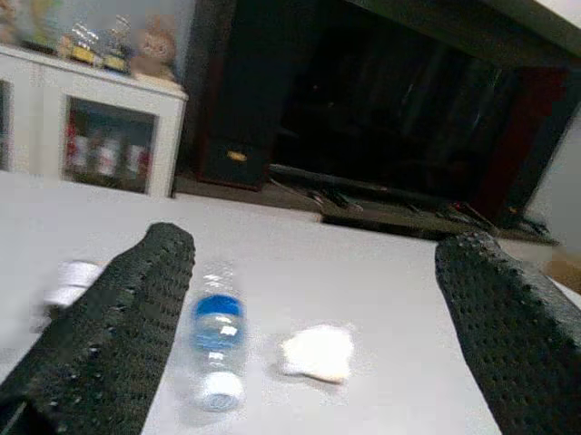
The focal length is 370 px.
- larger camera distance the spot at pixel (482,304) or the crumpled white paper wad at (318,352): crumpled white paper wad at (318,352)
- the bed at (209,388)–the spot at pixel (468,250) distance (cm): No bed in this image.
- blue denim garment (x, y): Not in this picture.
